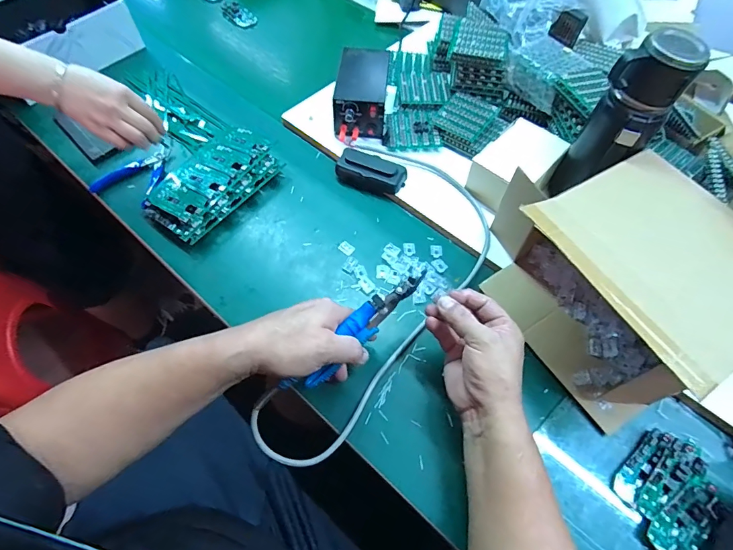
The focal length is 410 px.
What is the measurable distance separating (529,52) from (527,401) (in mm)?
536

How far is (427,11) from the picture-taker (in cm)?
87.6

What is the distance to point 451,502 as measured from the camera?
0.423 m

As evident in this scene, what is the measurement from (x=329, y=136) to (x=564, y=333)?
46.0cm

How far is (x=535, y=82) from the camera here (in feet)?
2.094

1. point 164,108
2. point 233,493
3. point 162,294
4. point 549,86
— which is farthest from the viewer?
point 162,294

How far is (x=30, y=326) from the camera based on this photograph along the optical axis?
1.164 m

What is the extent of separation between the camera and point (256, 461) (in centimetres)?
57.0

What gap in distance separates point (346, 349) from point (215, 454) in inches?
12.37

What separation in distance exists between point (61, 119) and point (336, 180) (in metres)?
0.467

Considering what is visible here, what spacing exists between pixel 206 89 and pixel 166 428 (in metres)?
0.643

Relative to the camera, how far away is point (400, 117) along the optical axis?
2.246 ft

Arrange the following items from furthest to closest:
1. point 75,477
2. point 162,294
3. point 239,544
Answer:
1. point 162,294
2. point 239,544
3. point 75,477

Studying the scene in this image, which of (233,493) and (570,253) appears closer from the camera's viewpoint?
(570,253)

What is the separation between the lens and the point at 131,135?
1.741 ft

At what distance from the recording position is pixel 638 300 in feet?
1.349

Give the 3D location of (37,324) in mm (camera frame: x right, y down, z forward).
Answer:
(-951, 144, 1178)

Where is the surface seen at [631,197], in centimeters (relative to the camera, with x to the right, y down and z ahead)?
(30.2, -8.9, 46.6)

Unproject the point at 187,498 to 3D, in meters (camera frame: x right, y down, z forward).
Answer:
(-0.241, 0.300, 0.549)

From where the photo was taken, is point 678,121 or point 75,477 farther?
point 678,121

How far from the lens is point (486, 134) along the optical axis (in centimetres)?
64.4

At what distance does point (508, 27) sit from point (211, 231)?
568mm

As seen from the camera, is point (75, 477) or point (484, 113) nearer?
point (75, 477)
